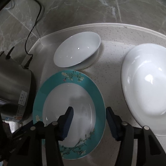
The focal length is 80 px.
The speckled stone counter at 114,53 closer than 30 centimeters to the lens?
Yes.

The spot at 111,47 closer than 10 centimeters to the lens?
No.

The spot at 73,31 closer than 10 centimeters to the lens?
No.

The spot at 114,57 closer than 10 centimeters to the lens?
No.

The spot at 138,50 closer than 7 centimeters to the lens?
No.

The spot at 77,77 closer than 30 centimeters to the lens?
Yes.

